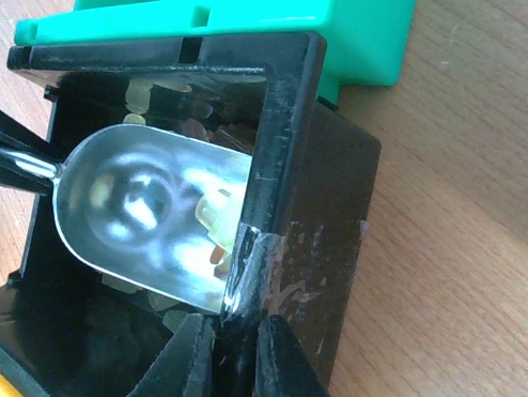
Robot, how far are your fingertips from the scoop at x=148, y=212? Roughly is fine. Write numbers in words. Eight centimetres.
